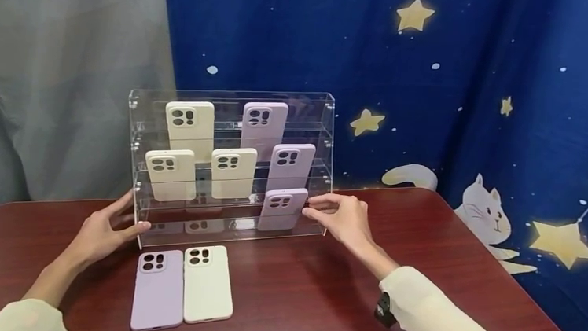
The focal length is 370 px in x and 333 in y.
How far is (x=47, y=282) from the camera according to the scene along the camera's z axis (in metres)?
0.484

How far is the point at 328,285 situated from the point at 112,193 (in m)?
0.499

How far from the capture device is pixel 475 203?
2.640 ft

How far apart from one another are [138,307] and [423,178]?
69.7 centimetres

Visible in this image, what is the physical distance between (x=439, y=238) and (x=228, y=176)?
48.4cm

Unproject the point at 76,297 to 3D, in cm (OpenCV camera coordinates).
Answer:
(-33.9, 22.9, 58.2)

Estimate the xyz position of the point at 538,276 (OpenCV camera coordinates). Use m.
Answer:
(0.455, 0.228, 0.709)

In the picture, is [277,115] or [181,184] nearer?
[277,115]

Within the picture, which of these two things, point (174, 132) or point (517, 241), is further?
point (517, 241)

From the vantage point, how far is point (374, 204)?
2.942ft

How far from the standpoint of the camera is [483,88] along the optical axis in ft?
2.554

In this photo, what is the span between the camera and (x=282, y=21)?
0.618 m

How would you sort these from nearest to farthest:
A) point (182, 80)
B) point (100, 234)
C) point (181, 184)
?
1. point (100, 234)
2. point (182, 80)
3. point (181, 184)

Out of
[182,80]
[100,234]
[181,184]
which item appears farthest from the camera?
[181,184]

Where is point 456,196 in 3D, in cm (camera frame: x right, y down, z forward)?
(38.0, 8.0, 88.4)

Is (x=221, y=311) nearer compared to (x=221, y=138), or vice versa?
(x=221, y=311)

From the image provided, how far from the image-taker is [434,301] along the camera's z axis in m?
0.479

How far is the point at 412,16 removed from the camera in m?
0.664

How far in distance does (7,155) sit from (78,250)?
1.175 ft

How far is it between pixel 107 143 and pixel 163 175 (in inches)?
7.16

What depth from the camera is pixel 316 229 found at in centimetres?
77.7

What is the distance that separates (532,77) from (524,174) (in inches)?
7.48

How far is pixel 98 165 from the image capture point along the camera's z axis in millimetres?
736
